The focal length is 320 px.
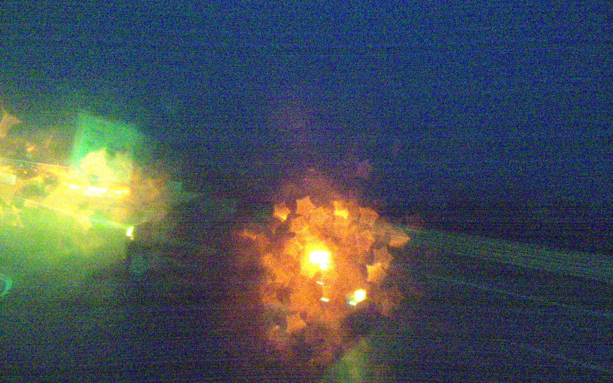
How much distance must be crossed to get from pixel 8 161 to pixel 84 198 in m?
8.31

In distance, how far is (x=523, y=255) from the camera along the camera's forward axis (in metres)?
10.1

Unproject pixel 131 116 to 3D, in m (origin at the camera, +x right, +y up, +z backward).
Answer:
(-7.91, 3.63, -14.15)

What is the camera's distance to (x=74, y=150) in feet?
42.0

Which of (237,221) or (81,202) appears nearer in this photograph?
(237,221)

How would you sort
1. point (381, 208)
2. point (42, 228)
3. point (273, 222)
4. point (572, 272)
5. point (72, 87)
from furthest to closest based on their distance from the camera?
1. point (72, 87)
2. point (572, 272)
3. point (42, 228)
4. point (273, 222)
5. point (381, 208)

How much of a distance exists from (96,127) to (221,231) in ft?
41.3

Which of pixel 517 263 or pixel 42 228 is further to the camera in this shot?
pixel 517 263

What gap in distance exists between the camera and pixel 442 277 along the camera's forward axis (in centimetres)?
826

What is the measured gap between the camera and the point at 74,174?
42.1 feet

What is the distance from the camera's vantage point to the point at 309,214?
3223mm

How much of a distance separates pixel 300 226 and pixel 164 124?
1415 cm

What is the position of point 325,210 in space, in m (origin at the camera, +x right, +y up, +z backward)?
(0.17, -0.10, -3.21)

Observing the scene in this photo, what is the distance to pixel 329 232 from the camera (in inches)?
123

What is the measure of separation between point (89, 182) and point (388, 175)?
14235 millimetres

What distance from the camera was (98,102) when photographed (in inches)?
516

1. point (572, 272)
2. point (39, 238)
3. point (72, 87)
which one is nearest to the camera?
point (39, 238)

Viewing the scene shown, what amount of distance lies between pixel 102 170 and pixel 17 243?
8644mm

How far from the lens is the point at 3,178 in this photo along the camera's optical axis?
739 inches

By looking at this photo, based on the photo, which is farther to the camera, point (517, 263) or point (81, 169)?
point (81, 169)

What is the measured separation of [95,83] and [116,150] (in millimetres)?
2726

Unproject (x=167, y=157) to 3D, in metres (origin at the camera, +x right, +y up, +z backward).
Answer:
(-6.91, 2.04, -15.55)

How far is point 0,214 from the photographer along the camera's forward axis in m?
8.59
